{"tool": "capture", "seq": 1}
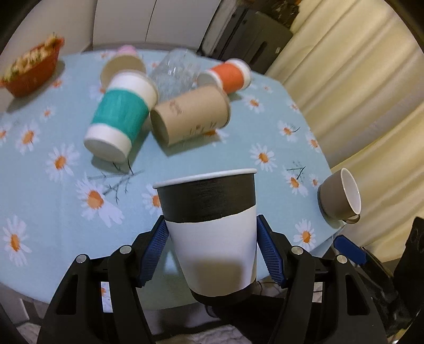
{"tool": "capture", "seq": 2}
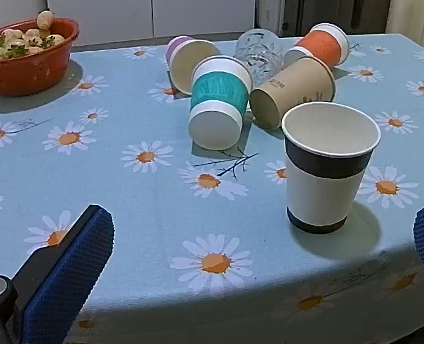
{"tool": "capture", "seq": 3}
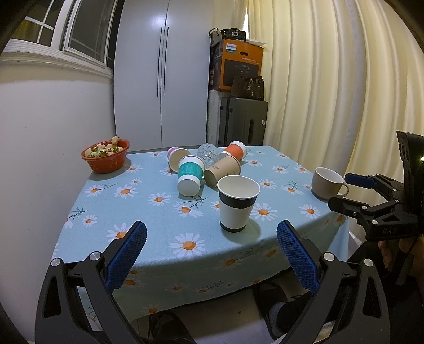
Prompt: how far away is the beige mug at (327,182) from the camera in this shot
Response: ~37cm

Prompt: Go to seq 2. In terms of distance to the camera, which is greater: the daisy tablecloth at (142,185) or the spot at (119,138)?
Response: the spot at (119,138)

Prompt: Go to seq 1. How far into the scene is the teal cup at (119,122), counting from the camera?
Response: ~14cm

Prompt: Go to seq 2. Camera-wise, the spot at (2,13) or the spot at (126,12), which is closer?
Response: the spot at (2,13)

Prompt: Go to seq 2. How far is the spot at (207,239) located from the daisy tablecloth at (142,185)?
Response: ~9cm

